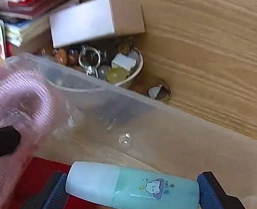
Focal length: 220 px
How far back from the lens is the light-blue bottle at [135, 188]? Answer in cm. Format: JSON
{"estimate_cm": 10.3}
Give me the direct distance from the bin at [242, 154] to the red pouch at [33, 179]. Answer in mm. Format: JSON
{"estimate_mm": 161}
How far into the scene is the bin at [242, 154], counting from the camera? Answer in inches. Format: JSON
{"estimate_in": 5.4}
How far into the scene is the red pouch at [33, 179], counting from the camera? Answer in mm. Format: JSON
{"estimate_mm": 159}
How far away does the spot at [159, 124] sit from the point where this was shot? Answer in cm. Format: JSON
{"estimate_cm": 15.8}
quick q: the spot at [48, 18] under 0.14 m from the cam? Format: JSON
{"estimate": false}
